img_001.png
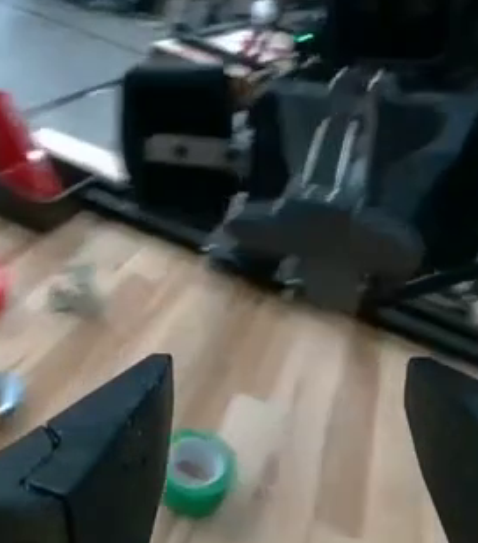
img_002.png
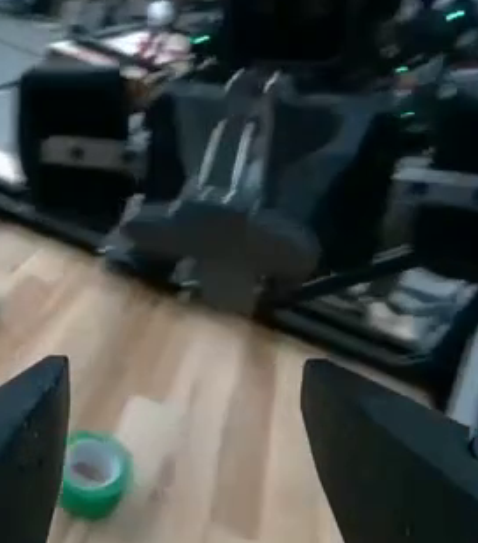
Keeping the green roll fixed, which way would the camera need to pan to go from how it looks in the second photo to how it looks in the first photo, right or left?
Left.
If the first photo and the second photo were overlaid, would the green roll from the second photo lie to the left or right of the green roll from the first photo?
Left.
